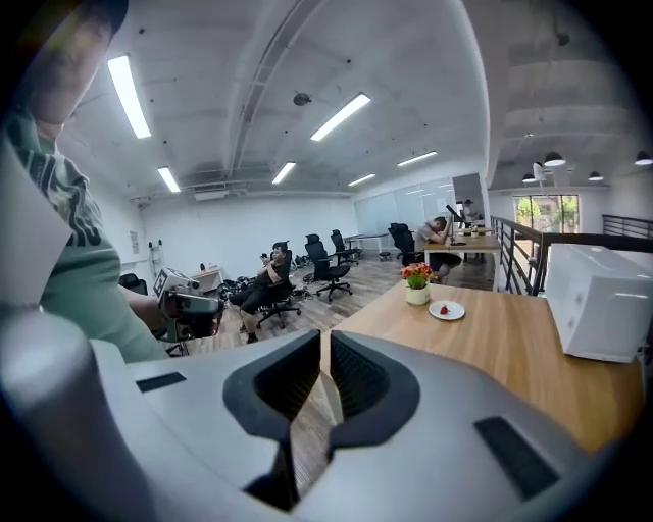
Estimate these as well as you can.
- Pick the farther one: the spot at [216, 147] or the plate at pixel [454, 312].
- the spot at [216, 147]
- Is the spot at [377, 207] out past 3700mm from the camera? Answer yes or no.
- yes
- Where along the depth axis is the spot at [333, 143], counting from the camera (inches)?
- 149.5in
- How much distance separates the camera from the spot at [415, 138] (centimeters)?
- 368.5cm
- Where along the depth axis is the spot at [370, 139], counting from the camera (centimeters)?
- 380.1cm
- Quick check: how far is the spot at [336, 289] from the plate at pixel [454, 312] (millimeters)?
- 2545mm
